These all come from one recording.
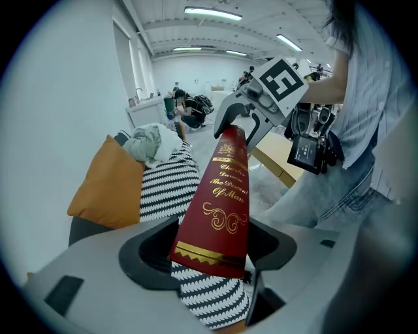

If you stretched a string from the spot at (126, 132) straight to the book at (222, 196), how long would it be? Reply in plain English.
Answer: approx 135.7 centimeters
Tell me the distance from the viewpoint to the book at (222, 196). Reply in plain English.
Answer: 9.3 centimeters or so.
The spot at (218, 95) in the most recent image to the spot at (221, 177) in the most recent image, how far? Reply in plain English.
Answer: I get 363.9 centimeters.
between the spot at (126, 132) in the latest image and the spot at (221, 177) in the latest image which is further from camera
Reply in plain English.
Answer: It's the spot at (126, 132) in the latest image.
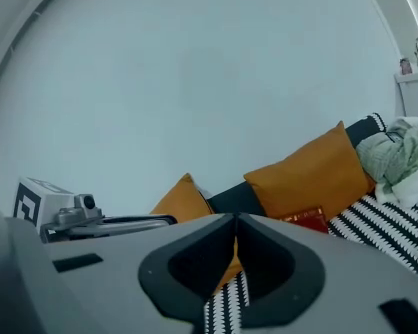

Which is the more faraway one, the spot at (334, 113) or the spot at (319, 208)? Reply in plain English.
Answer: The spot at (334, 113).
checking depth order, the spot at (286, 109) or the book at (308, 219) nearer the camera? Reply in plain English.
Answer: the book at (308, 219)
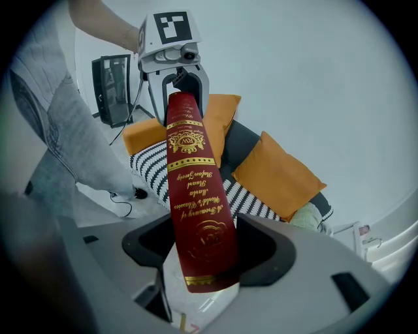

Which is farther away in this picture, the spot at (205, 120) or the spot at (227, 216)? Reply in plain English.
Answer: The spot at (205, 120) is more distant.
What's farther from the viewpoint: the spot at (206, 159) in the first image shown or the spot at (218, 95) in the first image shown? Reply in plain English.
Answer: The spot at (218, 95) in the first image shown is farther.
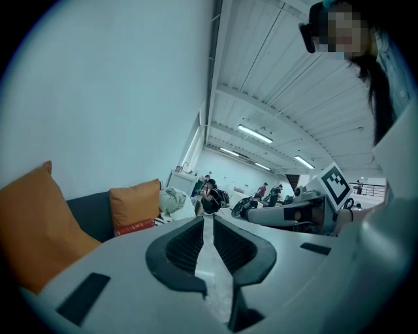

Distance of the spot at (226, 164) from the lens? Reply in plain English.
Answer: Roughly 454.3 centimeters.
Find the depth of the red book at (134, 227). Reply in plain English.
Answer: That's 42.9 centimeters.
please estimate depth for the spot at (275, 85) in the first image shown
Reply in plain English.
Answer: I'd say 9.3 centimeters.
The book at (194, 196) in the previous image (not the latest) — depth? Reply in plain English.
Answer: Close to 9.2 centimeters.
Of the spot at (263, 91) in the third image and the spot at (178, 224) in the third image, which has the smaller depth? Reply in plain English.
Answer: the spot at (178, 224) in the third image
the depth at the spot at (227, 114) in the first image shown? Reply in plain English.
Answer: I'd estimate 19.7 centimeters.
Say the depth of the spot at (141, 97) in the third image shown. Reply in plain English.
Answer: Its depth is about 148.8 centimeters.
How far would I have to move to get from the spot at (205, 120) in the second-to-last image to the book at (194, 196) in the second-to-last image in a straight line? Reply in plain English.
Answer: Best guess: 59.9 centimeters.
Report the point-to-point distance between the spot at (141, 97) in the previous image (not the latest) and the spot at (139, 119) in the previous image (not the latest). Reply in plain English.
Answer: The distance is about 52.5 centimeters.
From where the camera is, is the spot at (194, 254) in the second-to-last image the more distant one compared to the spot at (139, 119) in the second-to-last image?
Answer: No
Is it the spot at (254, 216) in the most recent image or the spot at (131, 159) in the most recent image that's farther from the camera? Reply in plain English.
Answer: Probably the spot at (131, 159) in the most recent image.
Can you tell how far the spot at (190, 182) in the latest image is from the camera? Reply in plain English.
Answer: 172.9 centimeters from the camera.
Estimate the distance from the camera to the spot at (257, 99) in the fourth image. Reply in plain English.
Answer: Depth: 183.4 centimeters.
